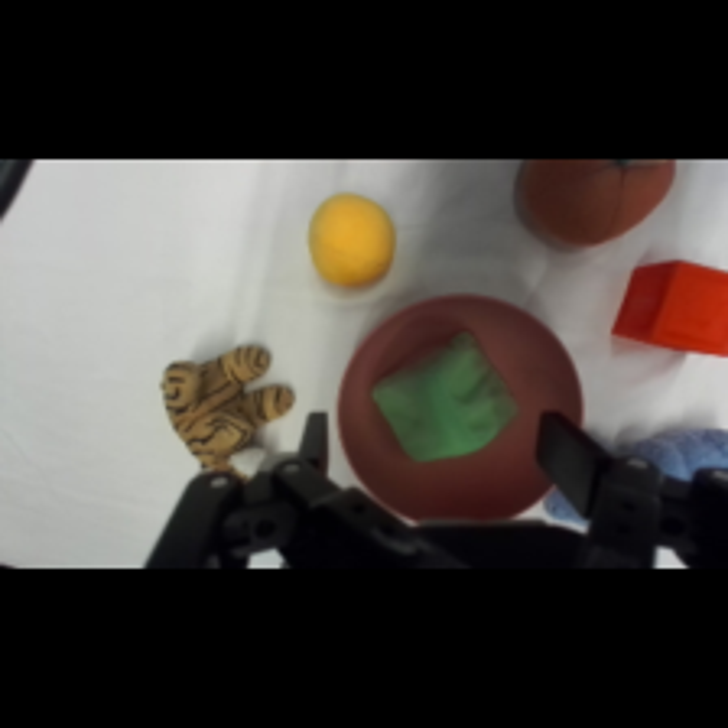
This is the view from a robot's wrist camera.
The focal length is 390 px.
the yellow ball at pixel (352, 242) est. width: 6.1 centimeters
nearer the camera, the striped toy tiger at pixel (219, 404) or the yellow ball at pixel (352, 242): the yellow ball
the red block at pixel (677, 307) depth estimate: 28.0 centimeters
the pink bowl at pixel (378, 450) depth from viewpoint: 32.6 centimeters
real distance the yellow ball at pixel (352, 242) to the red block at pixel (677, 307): 23.6 centimeters
